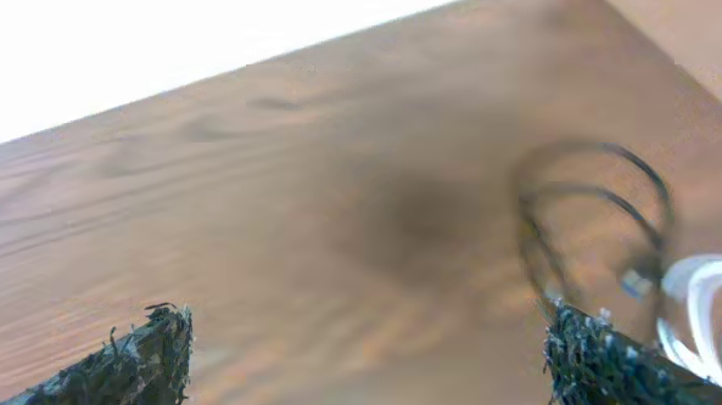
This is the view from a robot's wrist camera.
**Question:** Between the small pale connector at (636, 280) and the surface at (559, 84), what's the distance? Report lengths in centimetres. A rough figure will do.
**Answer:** 19 centimetres

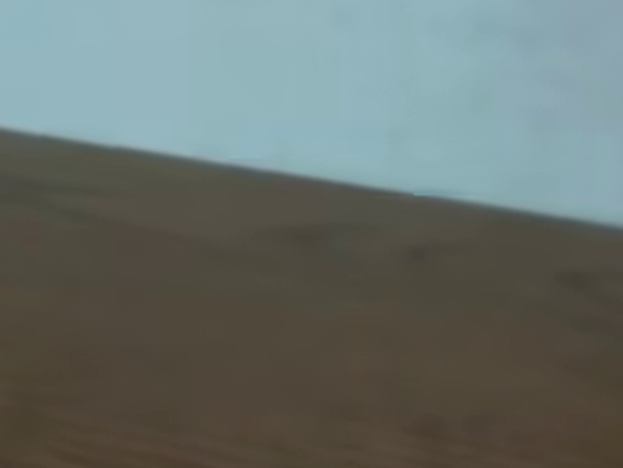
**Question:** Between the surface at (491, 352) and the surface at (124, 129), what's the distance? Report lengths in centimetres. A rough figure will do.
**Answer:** 35 centimetres

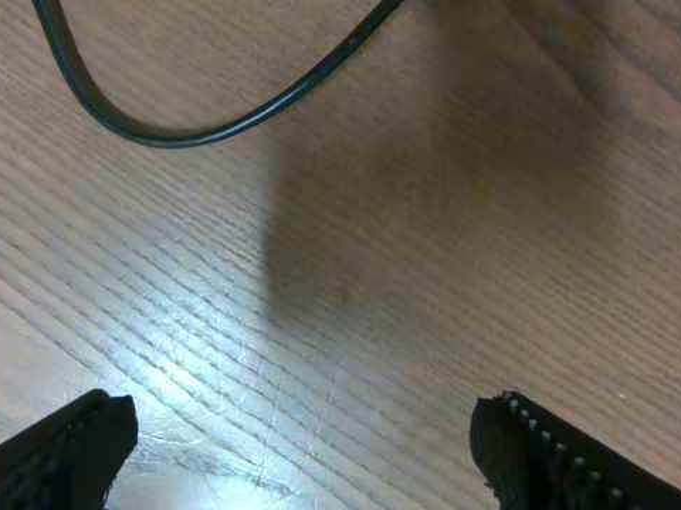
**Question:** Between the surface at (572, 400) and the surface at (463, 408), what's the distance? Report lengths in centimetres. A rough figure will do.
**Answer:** 4 centimetres

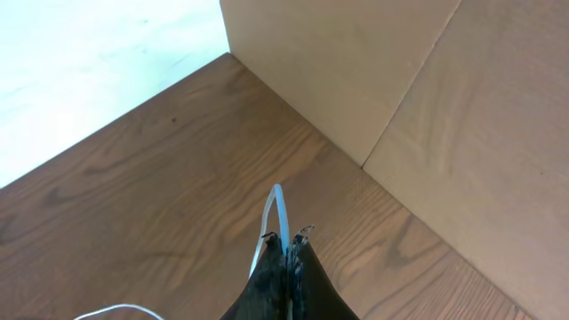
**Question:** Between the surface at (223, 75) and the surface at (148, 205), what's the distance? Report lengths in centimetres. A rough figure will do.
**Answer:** 33 centimetres

